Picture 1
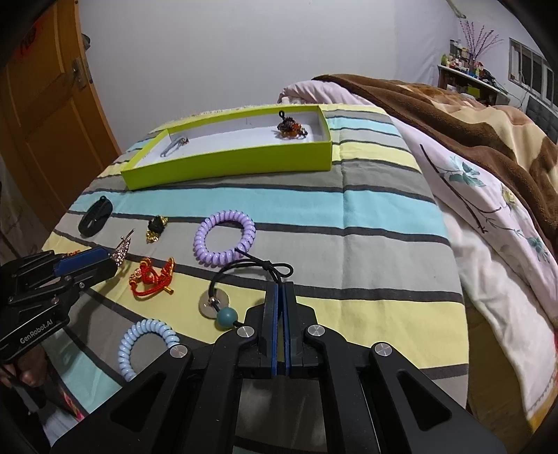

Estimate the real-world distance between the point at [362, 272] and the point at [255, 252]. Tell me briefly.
Close to 7.9 cm.
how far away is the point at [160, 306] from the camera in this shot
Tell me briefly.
The depth is 13.6 cm.
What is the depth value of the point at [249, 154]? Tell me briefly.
It's about 20.8 cm away.
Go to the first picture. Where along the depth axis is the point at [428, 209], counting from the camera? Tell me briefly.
Approximately 16.3 cm.
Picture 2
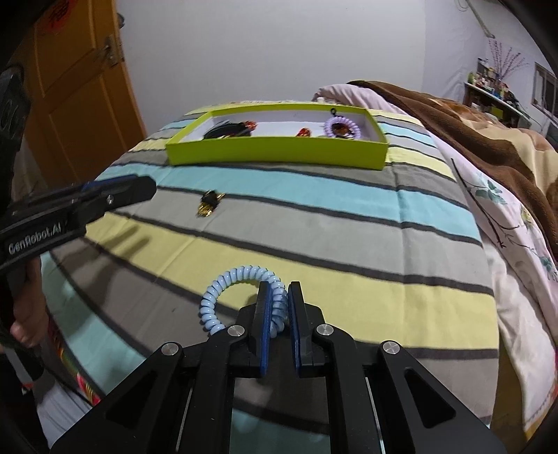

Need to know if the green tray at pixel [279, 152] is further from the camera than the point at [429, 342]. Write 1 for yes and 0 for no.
1
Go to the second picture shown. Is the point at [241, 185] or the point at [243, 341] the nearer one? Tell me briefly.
I'd say the point at [243, 341].
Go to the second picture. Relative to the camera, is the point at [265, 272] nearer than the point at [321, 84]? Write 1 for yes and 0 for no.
1
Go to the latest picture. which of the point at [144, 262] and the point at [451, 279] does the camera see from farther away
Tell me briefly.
The point at [144, 262] is more distant.
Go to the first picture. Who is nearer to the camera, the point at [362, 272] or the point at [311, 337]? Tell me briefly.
Going with the point at [311, 337].
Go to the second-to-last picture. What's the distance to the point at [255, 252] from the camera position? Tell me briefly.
It's 16.1 cm away.
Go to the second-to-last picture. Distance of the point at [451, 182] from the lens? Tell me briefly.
Somewhere near 27.9 cm.
